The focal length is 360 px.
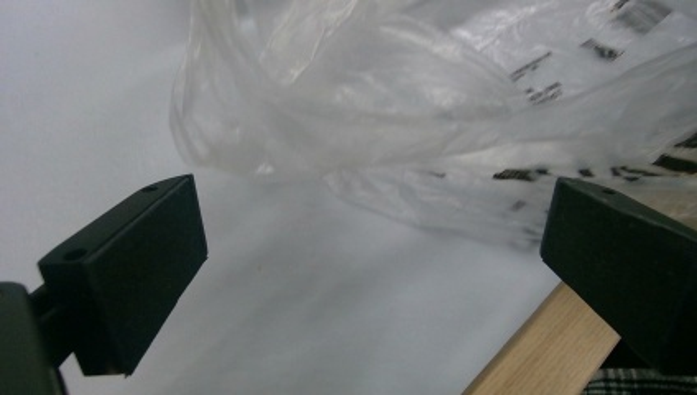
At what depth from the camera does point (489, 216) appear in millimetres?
154

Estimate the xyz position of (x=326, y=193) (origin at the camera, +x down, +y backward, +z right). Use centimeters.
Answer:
(-0.2, -16.2, -1.0)

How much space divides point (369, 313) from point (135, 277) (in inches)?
3.45

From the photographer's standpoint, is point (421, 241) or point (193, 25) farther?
point (193, 25)

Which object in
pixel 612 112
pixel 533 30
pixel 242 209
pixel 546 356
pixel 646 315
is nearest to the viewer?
pixel 646 315

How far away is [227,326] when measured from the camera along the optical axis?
0.130 meters

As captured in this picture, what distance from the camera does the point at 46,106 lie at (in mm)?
182

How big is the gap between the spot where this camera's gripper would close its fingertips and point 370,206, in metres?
0.047

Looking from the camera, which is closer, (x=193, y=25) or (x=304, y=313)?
(x=304, y=313)

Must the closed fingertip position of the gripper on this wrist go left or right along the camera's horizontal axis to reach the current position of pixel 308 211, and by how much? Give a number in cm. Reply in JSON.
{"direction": "left", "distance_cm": 2.8}

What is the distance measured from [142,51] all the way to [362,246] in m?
0.175

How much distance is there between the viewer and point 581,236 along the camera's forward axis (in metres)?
0.079

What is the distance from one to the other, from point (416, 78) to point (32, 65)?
214 mm

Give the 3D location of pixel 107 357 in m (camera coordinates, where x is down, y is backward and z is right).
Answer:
(0.028, -0.061, -0.042)

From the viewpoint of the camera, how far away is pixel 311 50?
0.686ft

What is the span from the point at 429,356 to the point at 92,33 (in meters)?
0.257

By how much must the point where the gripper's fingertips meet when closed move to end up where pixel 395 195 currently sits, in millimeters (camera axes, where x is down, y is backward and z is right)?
(-3, -48, 11)

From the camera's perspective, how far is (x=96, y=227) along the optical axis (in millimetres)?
66

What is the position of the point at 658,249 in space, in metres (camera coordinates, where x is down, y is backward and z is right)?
(0.009, -0.063, 0.055)

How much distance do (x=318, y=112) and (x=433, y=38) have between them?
0.095 metres

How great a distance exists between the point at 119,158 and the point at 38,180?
0.111 ft

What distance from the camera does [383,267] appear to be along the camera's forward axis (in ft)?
0.473

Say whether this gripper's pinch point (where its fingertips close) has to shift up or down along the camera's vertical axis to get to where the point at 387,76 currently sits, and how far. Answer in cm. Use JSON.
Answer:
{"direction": "up", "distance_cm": 6.9}

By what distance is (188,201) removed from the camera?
0.275 ft

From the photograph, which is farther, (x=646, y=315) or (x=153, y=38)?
(x=153, y=38)

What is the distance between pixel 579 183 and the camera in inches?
3.29

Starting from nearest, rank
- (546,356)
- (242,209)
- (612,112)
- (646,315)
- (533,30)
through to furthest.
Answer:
(646,315) → (546,356) → (242,209) → (612,112) → (533,30)
